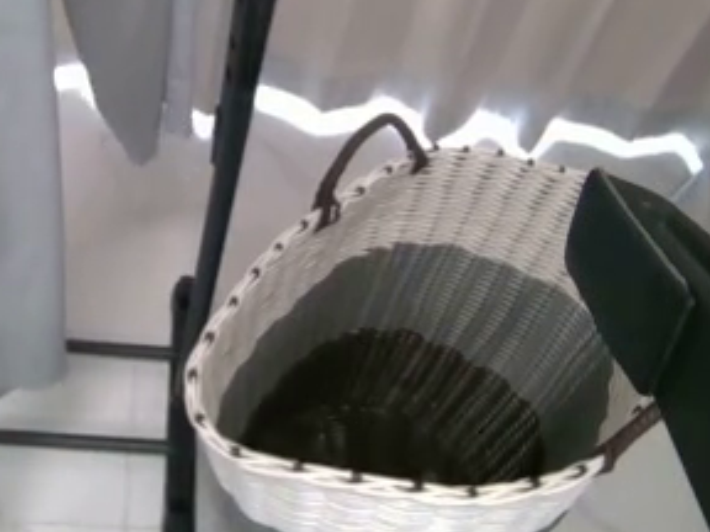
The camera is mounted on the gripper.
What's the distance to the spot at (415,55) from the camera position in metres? around 1.500 m
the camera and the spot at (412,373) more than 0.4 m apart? yes
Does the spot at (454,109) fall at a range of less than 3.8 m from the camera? yes
